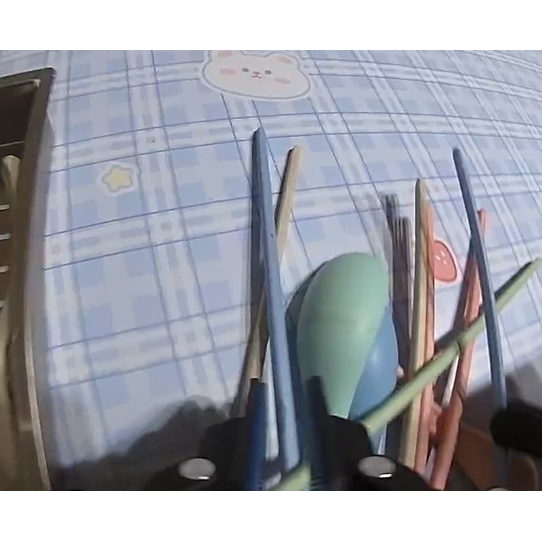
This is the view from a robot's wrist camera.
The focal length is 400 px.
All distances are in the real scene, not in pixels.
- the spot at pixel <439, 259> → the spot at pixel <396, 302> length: 1.6 inches
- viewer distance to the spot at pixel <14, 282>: 4.5 inches
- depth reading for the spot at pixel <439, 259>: 8.0 inches
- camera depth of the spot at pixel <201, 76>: 8.4 inches
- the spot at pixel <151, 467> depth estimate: 5.4 inches
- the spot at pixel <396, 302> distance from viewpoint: 7.4 inches
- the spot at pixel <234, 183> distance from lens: 7.5 inches
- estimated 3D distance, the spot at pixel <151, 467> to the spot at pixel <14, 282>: 3.4 inches
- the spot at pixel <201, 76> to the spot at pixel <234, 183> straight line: 3.1 inches
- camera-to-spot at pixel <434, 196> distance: 8.6 inches
